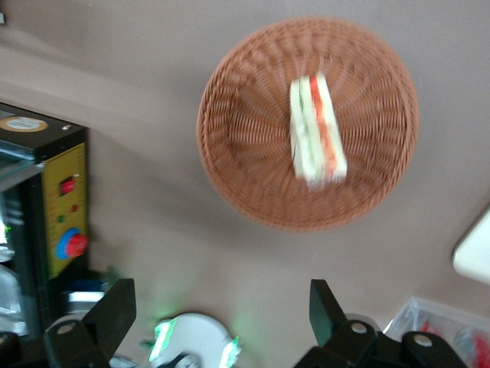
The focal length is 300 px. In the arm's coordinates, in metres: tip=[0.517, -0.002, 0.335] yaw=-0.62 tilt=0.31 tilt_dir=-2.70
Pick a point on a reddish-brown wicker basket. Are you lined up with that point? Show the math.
Reddish-brown wicker basket: at (243, 111)
Where the gripper would land: (269, 133)
Error right in the image ≈ -0.040 m
Error up in the image ≈ 0.033 m
Image right, in the arm's axes = (cos(yaw), sin(yaw)) = (cos(-0.62), sin(-0.62)) = (0.814, -0.581)
Image up, in the arm's axes = (-sin(yaw), cos(yaw)) = (0.581, 0.814)
Move = error right * image right + error up * image up = -0.040 * (0.814, -0.581) + 0.033 * (0.581, 0.814) = (-0.013, 0.050) m
Target = tip + move = (0.517, -0.002) + (-0.013, 0.050) = (0.504, 0.048) m
Distance to move = sqrt((-0.013)^2 + 0.050^2) = 0.052 m
Lined up (within 0.02 m)? 0.052 >= 0.02, so no
